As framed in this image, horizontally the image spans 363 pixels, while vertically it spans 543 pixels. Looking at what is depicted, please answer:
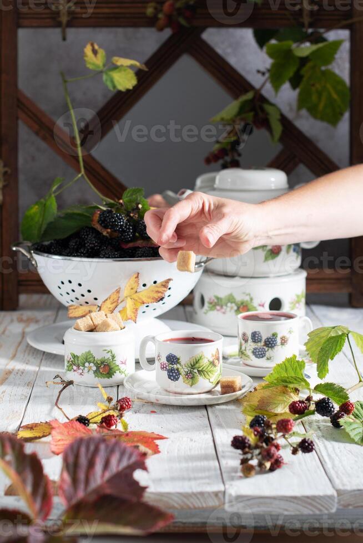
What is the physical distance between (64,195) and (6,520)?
1.71 metres

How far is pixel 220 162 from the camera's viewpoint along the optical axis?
2.06 metres

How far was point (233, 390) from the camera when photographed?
35.9 inches

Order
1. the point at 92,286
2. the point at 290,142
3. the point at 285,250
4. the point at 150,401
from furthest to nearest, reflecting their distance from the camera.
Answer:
the point at 290,142, the point at 285,250, the point at 92,286, the point at 150,401

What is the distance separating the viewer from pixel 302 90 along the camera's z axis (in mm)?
1581

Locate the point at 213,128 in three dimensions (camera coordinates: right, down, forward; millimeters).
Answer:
(94, -415, 2016)

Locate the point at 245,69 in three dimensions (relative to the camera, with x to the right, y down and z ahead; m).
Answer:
(0.19, -0.61, 2.09)

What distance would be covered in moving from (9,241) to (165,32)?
0.91 metres

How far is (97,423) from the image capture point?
0.83 metres

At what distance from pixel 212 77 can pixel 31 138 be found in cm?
74

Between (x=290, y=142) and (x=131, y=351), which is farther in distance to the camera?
(x=290, y=142)

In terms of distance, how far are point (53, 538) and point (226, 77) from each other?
1.34 meters

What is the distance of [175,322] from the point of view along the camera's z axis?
4.36 feet

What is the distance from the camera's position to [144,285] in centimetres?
113

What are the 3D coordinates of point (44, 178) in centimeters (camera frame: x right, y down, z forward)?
(-43, -29, 220)

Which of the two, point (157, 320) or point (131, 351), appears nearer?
point (131, 351)

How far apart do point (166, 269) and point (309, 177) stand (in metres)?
1.16

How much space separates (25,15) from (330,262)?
121 cm

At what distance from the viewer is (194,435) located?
82 centimetres

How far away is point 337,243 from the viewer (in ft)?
6.93

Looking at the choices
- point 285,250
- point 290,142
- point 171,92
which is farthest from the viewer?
point 171,92

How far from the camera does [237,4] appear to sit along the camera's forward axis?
1.54 metres

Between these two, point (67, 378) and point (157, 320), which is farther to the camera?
point (157, 320)
